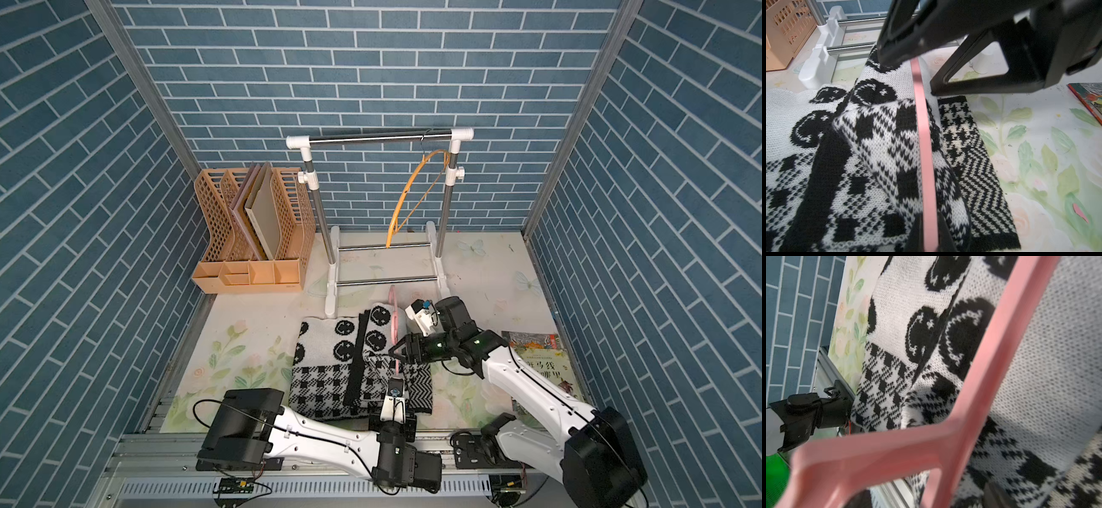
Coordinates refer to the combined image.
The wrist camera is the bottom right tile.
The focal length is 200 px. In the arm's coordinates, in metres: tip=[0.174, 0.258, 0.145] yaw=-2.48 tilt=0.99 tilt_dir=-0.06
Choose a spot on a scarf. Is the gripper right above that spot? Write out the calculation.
Scarf: at (1054, 339)
Where the gripper would land: (929, 490)
Error right in the image ≈ 0.039 m
Error up in the image ≈ 0.073 m
Image right, in the arm's axes = (cos(yaw), sin(yaw)) = (cos(-2.48), sin(-2.48)) = (-0.789, -0.614)
Image up, in the arm's axes = (-sin(yaw), cos(yaw)) = (0.614, -0.789)
Move = error right * image right + error up * image up = 0.039 * (-0.789, -0.614) + 0.073 * (0.614, -0.789) = (0.014, -0.082) m
New position = tip + move = (0.174, 0.258) + (0.014, -0.082) = (0.188, 0.176) m
Length of the move = sqrt(0.014^2 + (-0.082)^2) = 0.083 m
Lined up (within 0.02 m)? 0.083 >= 0.02, so no
